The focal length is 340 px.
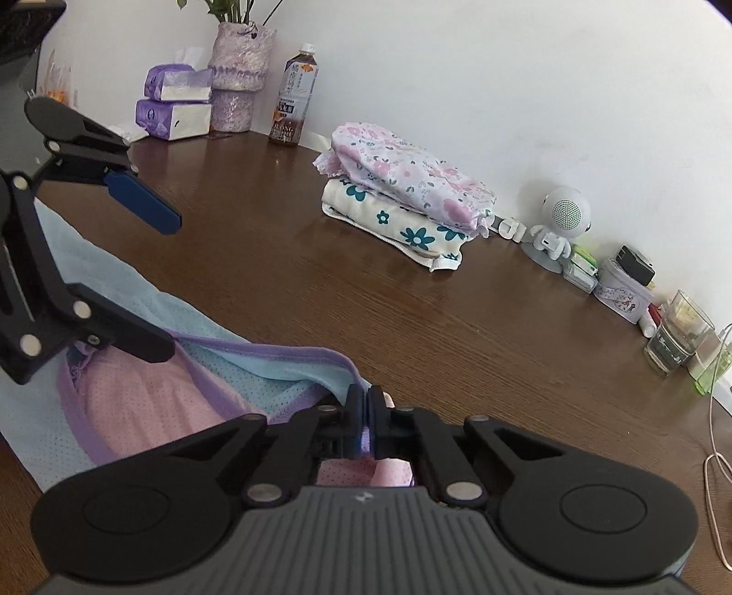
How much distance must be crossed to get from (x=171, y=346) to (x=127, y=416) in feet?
0.175

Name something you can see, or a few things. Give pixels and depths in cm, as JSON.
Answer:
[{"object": "blue fabric", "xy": [284, 366], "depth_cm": 18.6}]

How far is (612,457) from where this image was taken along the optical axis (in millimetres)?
209

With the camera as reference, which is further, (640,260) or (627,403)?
(640,260)

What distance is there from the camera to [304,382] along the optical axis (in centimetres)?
18.6

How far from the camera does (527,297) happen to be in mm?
377

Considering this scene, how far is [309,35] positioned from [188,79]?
0.264 meters

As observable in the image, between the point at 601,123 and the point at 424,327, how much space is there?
483mm

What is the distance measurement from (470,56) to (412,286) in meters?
0.445

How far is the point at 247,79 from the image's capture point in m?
0.536

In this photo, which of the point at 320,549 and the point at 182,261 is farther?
the point at 182,261

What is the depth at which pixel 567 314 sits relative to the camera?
383mm

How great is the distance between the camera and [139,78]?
0.737 metres

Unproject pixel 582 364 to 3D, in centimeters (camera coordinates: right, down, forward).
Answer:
(22.6, 5.7, 30.2)

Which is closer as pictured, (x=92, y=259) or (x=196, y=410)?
(x=196, y=410)

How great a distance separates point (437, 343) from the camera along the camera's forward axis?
0.862 ft

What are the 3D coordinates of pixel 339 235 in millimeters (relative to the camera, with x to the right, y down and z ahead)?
(-28, -78, 356)

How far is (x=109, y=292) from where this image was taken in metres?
0.188
